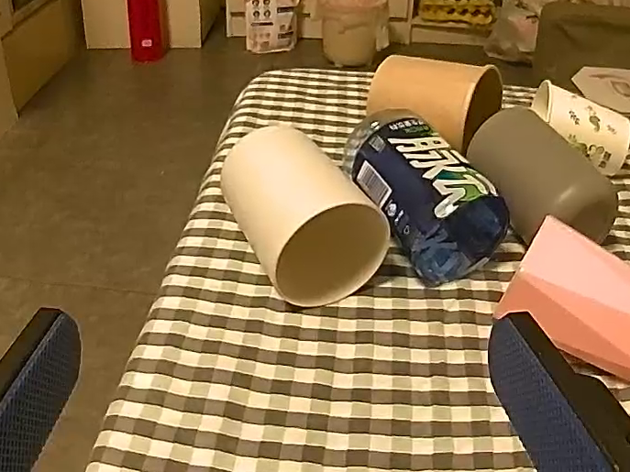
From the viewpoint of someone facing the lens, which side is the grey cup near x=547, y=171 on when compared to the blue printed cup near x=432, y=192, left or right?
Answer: Left
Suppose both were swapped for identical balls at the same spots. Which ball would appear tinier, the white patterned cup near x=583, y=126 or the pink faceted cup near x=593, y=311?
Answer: The white patterned cup
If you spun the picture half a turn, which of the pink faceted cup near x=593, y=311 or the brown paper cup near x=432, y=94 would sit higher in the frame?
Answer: The pink faceted cup
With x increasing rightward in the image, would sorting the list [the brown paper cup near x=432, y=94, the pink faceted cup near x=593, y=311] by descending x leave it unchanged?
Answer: No
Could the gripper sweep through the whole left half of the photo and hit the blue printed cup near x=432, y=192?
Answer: No
